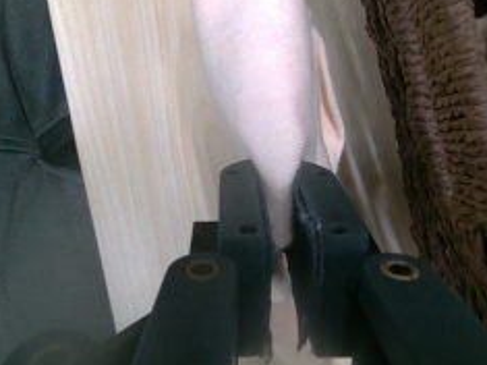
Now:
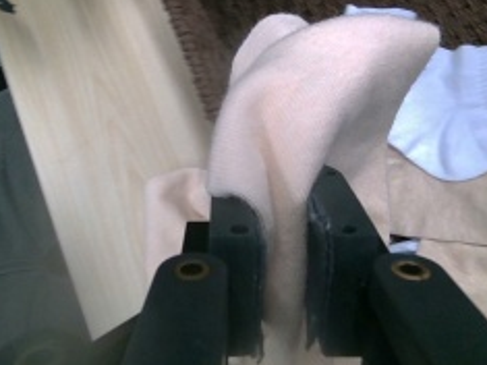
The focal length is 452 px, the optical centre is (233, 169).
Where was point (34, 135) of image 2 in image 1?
out of view
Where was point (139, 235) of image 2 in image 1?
[185, 124]
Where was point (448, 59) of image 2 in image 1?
out of view
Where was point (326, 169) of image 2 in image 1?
moved
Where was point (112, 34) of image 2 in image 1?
out of view
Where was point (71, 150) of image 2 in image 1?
out of view
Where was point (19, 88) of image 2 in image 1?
out of view
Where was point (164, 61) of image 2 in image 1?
out of view
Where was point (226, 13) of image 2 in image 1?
out of view
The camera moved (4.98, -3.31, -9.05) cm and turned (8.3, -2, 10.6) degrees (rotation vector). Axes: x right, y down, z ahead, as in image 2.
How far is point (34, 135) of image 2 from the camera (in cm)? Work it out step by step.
Match in image 1: out of view, so can't triangulate
Estimated depth ≈ 35.6 cm
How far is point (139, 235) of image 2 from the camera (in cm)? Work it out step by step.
Match in image 1: (185, 124)
Lens distortion: small
Corrected for the turn = (185, 124) rotated by (-8.3, 2, -10.6) degrees = (200, 197)
Parallax in x = 200 - 139 = 61 px
Pixels from centre = 200 - 233 = -33 px
Depth = (focal length * move right - pixels from centre * move ahead) / parallax = (452 * 4.98 - (-33) * (-9.05)) / 61 = (2250.96 - 298.65) / 61 = 1952.31 / 61 = 32.0 cm
